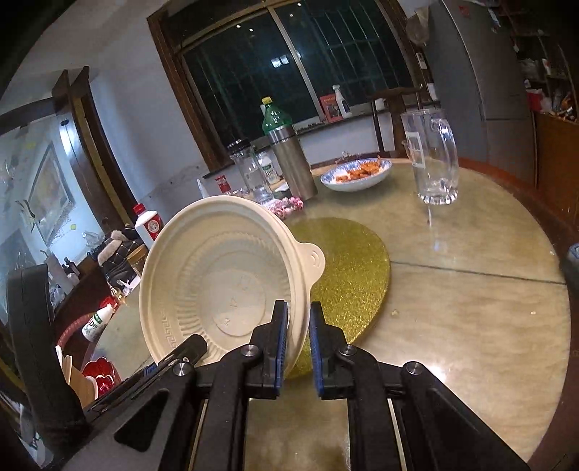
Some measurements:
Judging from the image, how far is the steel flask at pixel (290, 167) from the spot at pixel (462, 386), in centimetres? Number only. 52.5
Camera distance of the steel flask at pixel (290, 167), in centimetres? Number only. 51.1
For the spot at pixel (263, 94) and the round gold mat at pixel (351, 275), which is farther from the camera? spot at pixel (263, 94)
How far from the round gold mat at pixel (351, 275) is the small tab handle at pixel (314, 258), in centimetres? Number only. 16.4
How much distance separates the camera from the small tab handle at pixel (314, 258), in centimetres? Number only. 12.5
